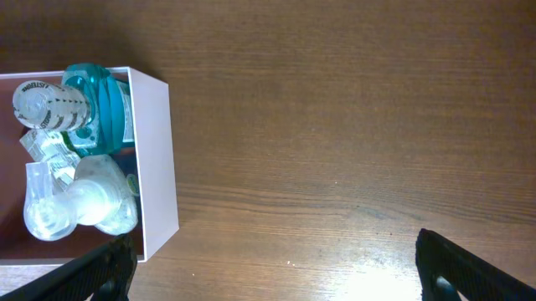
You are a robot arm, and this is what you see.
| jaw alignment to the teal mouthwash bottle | left: 13.6 cm and up: 1.6 cm |
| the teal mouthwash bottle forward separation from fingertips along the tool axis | 12.1 cm |
